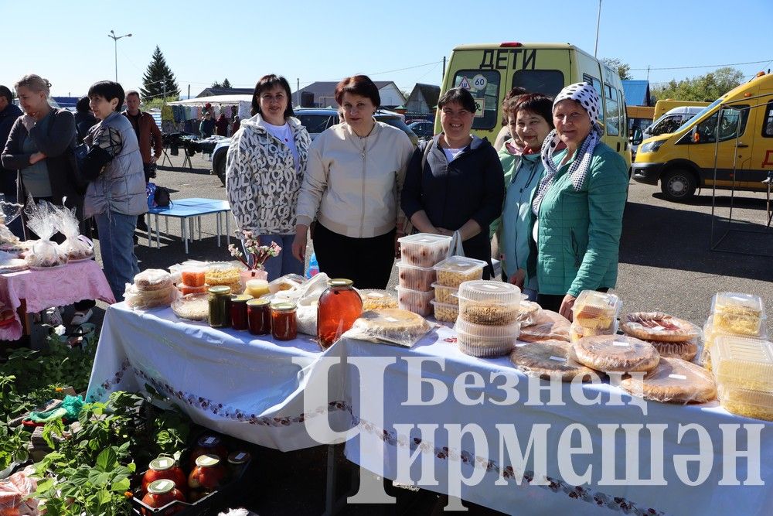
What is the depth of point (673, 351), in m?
1.997
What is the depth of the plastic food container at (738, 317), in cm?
194.2
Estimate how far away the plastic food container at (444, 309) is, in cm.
235.2
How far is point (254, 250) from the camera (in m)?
2.963
